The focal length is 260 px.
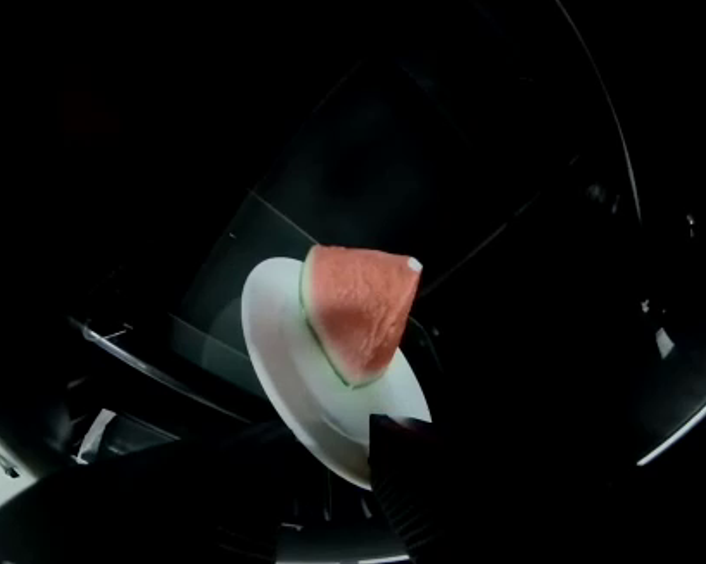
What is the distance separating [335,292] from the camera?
0.144 meters

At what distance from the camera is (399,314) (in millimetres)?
145

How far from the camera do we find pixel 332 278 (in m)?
0.146

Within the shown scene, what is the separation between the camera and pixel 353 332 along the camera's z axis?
141mm

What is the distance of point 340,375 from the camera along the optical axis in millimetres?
138

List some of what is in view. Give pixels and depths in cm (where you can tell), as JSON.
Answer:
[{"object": "white plate", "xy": [289, 361]}, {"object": "red watermelon wedge", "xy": [361, 309], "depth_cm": 14.3}]

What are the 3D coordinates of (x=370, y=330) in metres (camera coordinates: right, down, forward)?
(0.010, 0.027, 0.142)

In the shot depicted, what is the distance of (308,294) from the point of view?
0.472 feet

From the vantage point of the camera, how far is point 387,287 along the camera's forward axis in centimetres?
14.6

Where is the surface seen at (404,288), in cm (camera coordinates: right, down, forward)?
(2.9, 0.4, 14.5)

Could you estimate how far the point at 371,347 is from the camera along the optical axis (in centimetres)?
14.1
